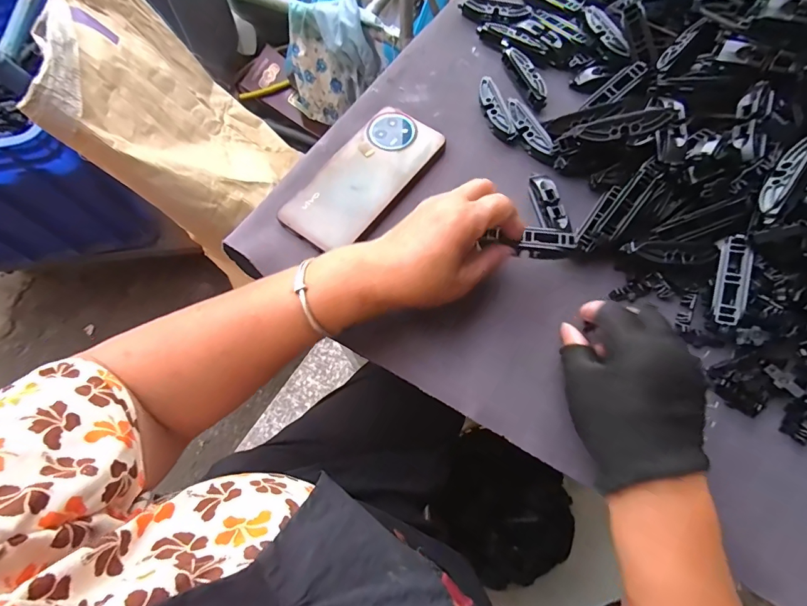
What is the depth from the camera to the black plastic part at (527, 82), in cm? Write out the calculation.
Opposite edges: (504, 47), (543, 107)
True size parallel to the image plane ~ 7.4 cm
Size in pixels = sqrt((543 - 504)**2 + (107 - 47)**2) = 72 px
Focal length ~ 420 px
Depth = focal length * true size / size in pixels = 420 * 7.4 / 72 = 43.2 cm
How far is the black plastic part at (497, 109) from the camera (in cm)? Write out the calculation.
Opposite edges: (481, 78), (511, 142)
True size parallel to the image plane ~ 7.1 cm
Size in pixels = sqrt((511 - 481)**2 + (142 - 78)**2) = 71 px
Depth = focal length * true size / size in pixels = 420 * 7.1 / 71 = 42.0 cm
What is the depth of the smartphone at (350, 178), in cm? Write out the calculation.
Opposite edges: (419, 121), (303, 238)
True size parallel to the image plane ~ 15.5 cm
Size in pixels = sqrt((419 - 303)**2 + (238 - 121)**2) = 165 px
Depth = focal length * true size / size in pixels = 420 * 15.5 / 165 = 39.5 cm
